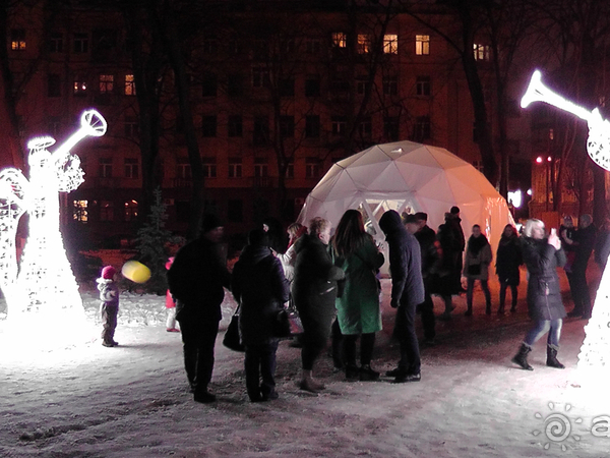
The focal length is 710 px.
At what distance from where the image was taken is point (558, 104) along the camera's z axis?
7600 mm

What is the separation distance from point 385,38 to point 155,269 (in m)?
36.0

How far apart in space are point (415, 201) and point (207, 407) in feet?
40.8

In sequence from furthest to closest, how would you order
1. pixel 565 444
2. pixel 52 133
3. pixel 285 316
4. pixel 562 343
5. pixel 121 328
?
pixel 52 133 > pixel 121 328 > pixel 562 343 > pixel 285 316 > pixel 565 444

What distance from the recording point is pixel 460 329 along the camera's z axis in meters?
10.9

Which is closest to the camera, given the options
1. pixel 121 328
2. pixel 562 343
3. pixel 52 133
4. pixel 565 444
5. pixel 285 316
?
pixel 565 444

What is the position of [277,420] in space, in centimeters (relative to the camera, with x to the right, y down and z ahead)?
(-24, 164, 610)

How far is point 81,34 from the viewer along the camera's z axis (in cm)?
4618

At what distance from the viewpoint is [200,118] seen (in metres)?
47.7

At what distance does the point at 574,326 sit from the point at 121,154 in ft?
133

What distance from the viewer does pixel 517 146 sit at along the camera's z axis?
51.8 meters

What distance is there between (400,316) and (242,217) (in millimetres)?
41007

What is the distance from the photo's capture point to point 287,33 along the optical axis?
36124 millimetres

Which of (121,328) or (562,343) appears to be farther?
(121,328)

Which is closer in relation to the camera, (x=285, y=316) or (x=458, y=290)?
(x=285, y=316)

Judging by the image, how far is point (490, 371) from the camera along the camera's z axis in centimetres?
792

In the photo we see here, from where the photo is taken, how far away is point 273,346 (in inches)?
263

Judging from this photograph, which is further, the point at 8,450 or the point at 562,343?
the point at 562,343

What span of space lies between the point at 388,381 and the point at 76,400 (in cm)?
315

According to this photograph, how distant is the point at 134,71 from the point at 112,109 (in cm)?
2888

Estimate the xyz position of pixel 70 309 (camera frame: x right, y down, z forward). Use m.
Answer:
(-3.43, 1.18, 10.55)

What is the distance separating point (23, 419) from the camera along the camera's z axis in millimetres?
6308

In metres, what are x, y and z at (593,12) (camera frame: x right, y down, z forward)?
(8.80, -6.59, 21.60)
